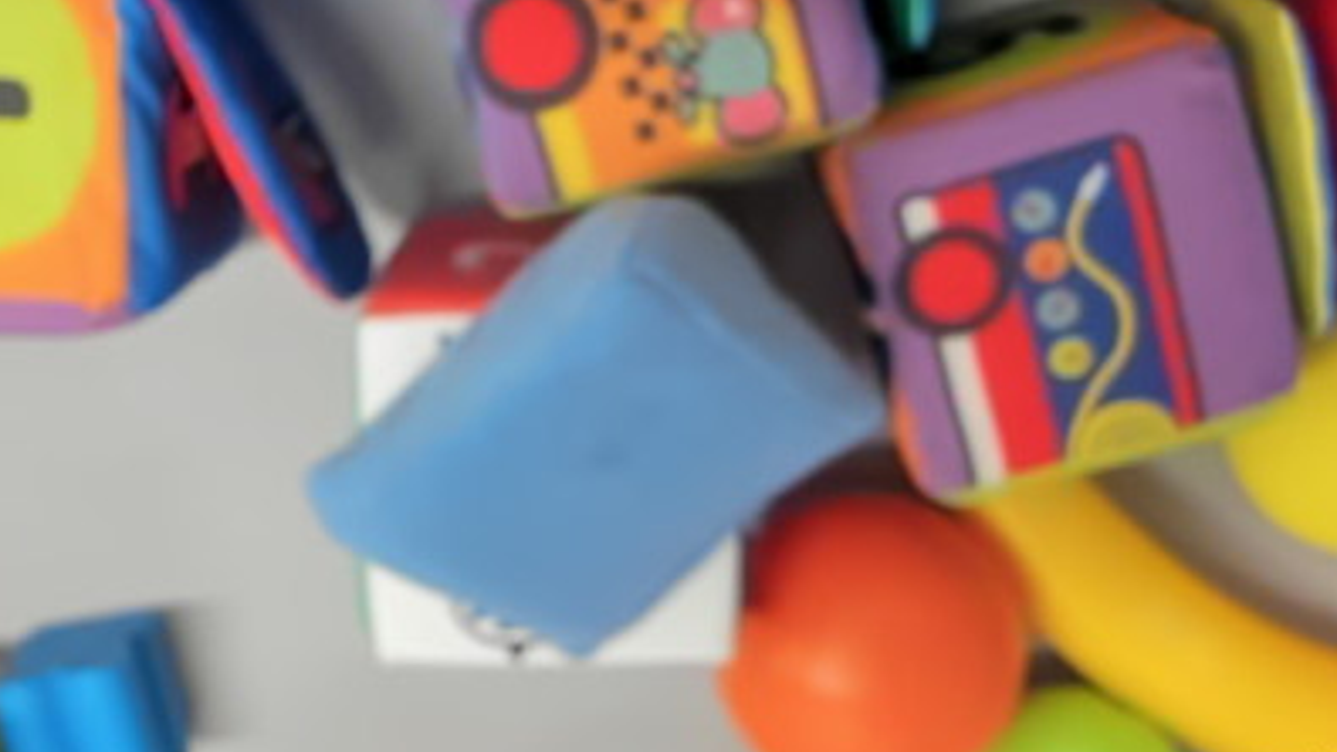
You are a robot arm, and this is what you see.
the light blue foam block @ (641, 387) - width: 3.2 inches
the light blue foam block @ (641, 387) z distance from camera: 11.1 inches
